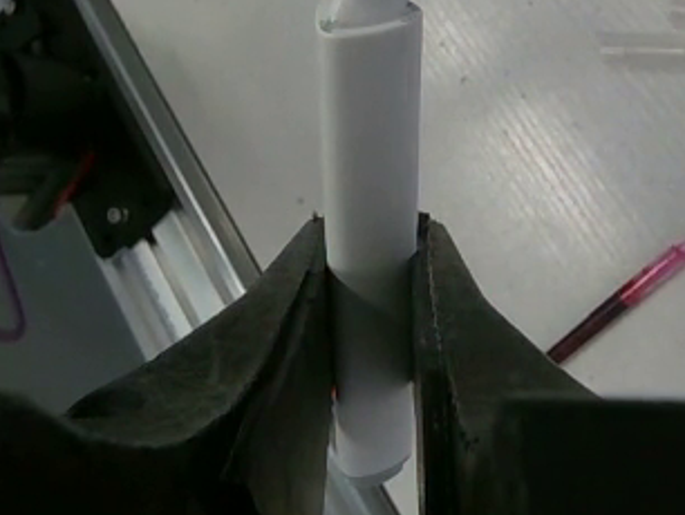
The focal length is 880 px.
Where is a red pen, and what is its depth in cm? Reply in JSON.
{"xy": [665, 269], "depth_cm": 39.3}
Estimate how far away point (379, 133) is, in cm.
10.6
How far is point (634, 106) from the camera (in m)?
0.407
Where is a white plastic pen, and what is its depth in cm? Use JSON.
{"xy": [372, 25], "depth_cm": 9.7}
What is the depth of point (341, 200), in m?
0.114
